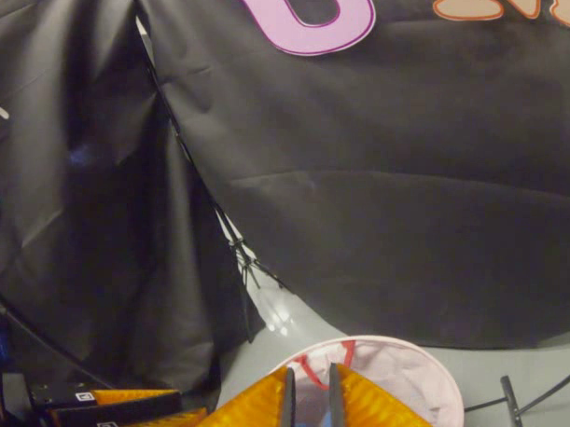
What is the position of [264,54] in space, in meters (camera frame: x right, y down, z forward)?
(-0.051, -0.387, 0.550)

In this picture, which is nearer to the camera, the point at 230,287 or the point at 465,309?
the point at 465,309

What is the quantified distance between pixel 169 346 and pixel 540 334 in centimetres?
111.1

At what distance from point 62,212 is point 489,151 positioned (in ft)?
2.798

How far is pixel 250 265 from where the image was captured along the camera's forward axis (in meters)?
1.045

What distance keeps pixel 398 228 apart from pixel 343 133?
0.261 m

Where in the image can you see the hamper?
(418, 380)

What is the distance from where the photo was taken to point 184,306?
2.668ft

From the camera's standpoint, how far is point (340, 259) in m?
0.767

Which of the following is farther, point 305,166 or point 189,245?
point 189,245

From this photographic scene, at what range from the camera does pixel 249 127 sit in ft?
2.228

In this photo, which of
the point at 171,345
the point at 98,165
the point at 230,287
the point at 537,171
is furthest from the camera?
the point at 230,287

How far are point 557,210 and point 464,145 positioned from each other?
23.2 centimetres

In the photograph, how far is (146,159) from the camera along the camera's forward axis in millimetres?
718

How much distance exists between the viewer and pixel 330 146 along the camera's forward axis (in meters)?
0.599

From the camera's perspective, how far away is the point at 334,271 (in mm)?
807

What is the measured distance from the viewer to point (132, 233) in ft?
2.258

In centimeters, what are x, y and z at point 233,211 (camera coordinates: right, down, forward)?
(-15.4, -1.0, 88.4)
